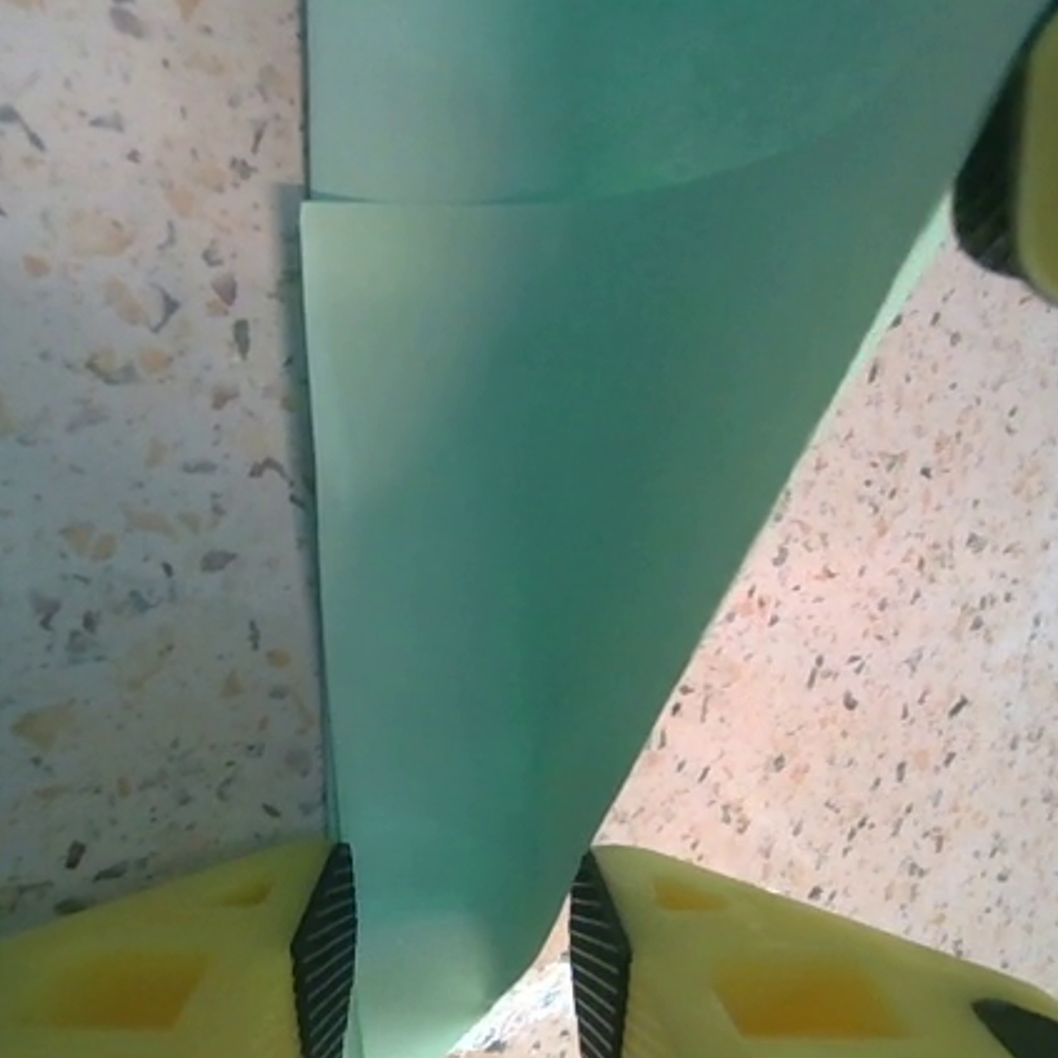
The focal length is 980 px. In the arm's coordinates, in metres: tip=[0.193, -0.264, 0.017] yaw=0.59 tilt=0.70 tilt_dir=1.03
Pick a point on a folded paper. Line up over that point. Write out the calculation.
Folded paper: pixel (526, 433)
Going straight down, the gripper lands at: (410, 850)
Gap right in the picture ≈ 0.014 m
Gap up in the picture ≈ 0.042 m
Picture right, in the arm's axes = (cos(yaw), sin(yaw)) = (cos(0.59), sin(0.59)) = (0.831, 0.556)
Picture up, in the arm's axes = (-sin(yaw), cos(yaw)) = (-0.556, 0.831)
Move = gap right · picture right + gap up · picture up = 0.014 · (0.831, 0.556) + 0.042 · (-0.556, 0.831) = (-0.012, 0.043) m
Goal = tip + move = (0.193, -0.264) + (-0.012, 0.043) = (0.181, -0.221) m
Distance to move = √((-0.012)² + 0.043²) = 0.045 m
Lined up before the move (within 0.02 m)? 0.045 ≥ 0.02, so no
